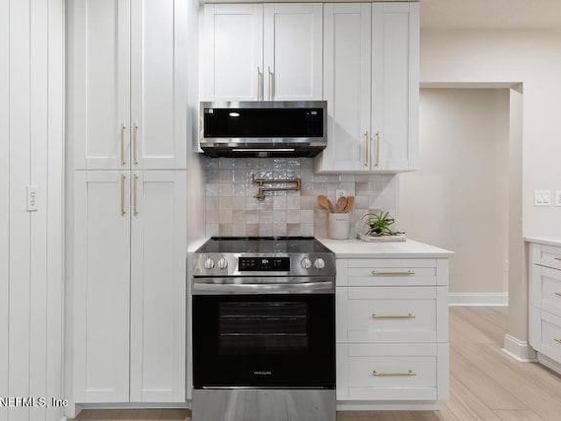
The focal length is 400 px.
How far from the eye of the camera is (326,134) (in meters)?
2.21

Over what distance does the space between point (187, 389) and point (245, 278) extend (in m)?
0.70

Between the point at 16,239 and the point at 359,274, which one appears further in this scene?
the point at 359,274

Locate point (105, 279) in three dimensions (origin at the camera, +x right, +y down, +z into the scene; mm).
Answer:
(-916, 360, 2089)

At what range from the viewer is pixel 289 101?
2.32 m

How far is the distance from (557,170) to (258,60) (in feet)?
7.55

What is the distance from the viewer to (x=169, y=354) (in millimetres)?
2101

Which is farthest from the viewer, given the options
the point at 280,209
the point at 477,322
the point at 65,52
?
the point at 477,322

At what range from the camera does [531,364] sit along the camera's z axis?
2.90m

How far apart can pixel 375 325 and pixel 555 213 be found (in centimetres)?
183

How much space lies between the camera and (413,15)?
2425 mm

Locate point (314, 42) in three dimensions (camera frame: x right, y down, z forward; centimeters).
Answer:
(20, -100, 242)

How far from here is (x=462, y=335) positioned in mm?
3481

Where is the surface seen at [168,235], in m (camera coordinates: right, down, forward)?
(-0.59, 0.13, 2.10)

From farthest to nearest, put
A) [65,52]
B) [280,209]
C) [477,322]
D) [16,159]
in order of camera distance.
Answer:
[477,322] > [280,209] > [65,52] > [16,159]

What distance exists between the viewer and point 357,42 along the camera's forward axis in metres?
2.42

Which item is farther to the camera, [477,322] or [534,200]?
[477,322]

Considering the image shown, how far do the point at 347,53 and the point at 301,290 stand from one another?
1.43 m

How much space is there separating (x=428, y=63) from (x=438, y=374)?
6.96 feet

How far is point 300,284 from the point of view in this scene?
6.61 ft

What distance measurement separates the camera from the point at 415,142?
8.00ft

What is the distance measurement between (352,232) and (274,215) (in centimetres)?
55

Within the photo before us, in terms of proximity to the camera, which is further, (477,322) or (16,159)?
(477,322)
